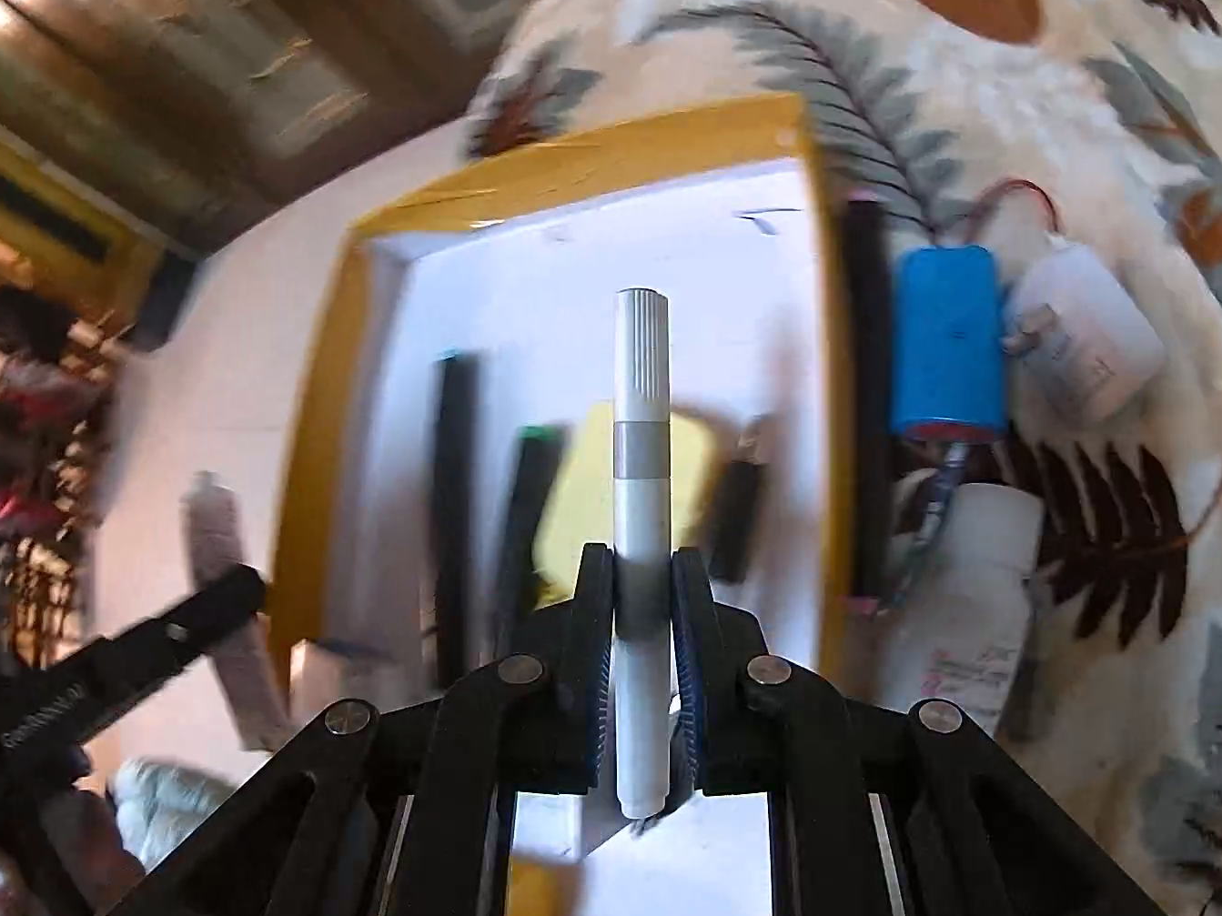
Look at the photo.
Which way the black bar at (868, 402) moves to reach the white marker at (642, 420), left or right in the image: left.
Relative to the white bottle at (968, 611), the black bar at (868, 402) is, in the camera's directions, 0.02 m to the left, 0.05 m up and 0.04 m forward.
In this photo, the way the small white jar at (1082, 343) must go, left or right, to reach the white marker at (642, 420) is left.
